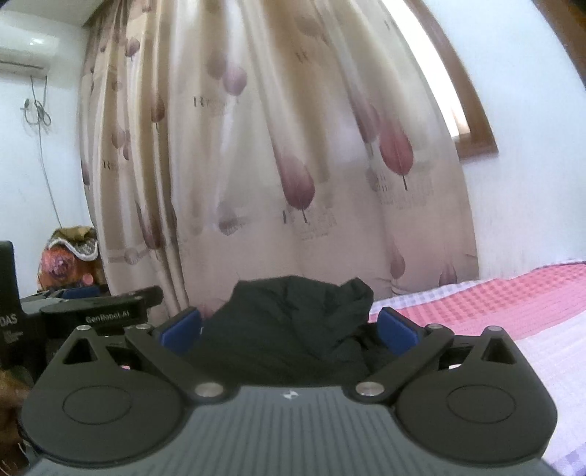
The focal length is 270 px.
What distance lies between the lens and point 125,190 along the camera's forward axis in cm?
103.3

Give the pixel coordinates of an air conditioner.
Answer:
(26, 55)

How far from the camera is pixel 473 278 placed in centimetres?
59.6

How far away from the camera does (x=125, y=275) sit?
3.379 ft

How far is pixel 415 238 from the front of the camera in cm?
62.4

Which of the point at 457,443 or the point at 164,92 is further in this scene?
the point at 164,92

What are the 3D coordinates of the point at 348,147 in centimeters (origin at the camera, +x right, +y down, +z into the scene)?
(15.4, -25.6, 66.3)

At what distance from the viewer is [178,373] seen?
0.061m

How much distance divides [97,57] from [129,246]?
1256mm

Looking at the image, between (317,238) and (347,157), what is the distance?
0.748 feet

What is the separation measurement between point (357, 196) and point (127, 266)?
986mm

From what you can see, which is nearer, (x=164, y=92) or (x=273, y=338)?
(x=273, y=338)

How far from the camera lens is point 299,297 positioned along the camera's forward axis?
1.238 feet

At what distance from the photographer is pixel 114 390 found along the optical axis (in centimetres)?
4.8

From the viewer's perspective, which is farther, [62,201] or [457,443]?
[62,201]

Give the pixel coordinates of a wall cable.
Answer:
(40, 107)

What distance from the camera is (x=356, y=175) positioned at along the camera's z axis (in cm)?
68.1

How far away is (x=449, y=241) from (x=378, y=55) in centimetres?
52.1

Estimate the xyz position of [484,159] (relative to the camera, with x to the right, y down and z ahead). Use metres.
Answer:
(0.510, -0.225, 0.551)
